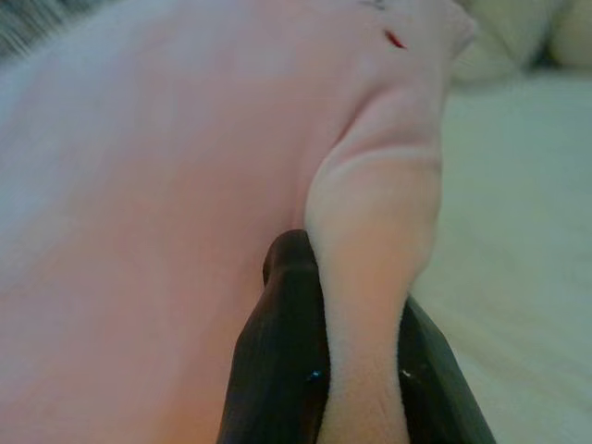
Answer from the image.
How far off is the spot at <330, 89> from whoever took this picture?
11.7 cm
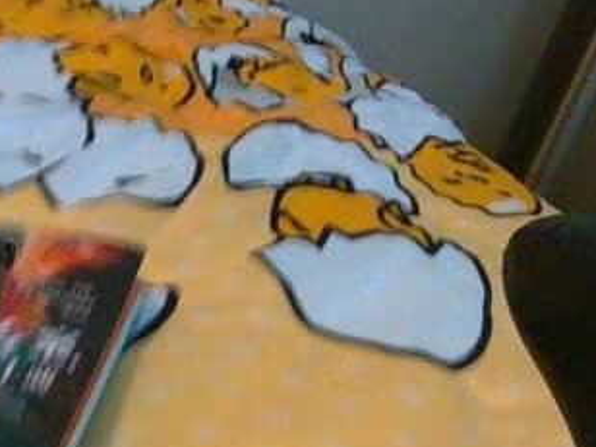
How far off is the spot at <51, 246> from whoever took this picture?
32.1 cm
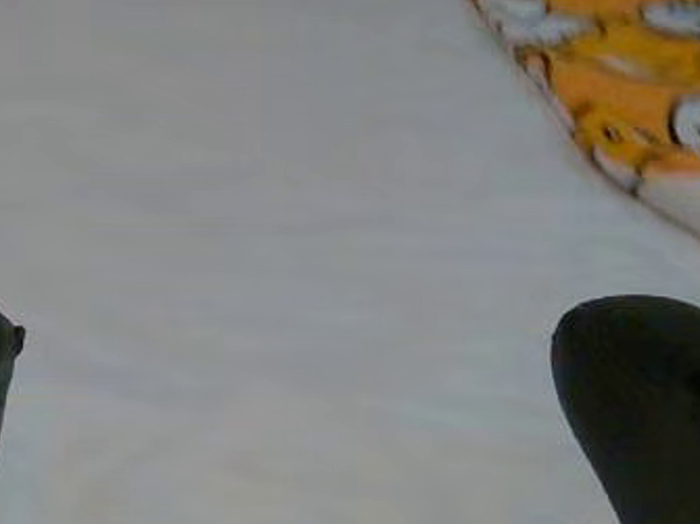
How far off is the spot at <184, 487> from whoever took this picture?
31.6 cm
